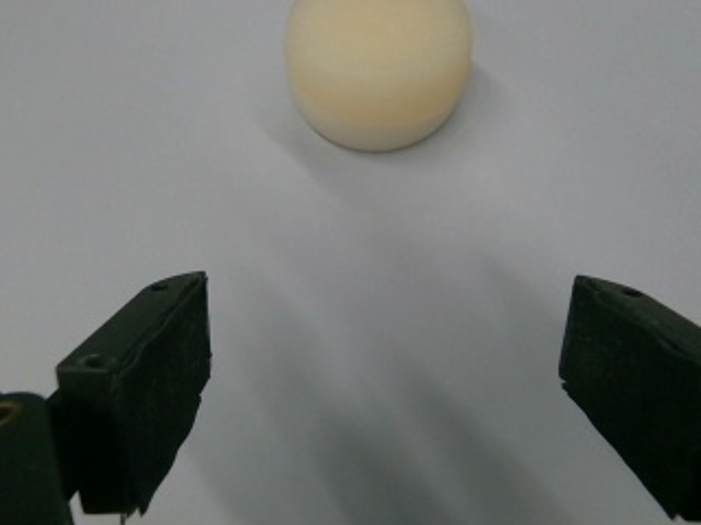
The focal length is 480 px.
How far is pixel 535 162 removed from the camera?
0.561 feet

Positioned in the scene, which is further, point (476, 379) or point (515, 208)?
point (515, 208)

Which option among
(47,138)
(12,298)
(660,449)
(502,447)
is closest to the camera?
(660,449)

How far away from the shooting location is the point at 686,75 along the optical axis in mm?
189

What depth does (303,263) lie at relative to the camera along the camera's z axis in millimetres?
156

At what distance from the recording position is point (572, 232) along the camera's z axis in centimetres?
15.8

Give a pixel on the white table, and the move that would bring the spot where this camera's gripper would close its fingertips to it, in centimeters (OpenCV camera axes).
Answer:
(642, 165), offset (9.7, -4.1, 5.7)

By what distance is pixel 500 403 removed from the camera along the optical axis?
0.447ft

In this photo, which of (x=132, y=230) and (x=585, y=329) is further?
(x=132, y=230)

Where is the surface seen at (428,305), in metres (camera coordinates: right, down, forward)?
(0.024, 0.013, 0.149)

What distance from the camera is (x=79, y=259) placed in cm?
15.8

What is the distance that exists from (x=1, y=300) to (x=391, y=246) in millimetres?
129

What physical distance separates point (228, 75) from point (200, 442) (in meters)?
0.14

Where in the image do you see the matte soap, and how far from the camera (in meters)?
(380, 66), 0.146 meters

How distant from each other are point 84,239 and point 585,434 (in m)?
0.17

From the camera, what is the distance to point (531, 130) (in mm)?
178

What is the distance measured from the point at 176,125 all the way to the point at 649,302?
0.17m

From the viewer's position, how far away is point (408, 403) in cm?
13.7

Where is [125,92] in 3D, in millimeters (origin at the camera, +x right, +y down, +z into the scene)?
(-92, -69, 191)
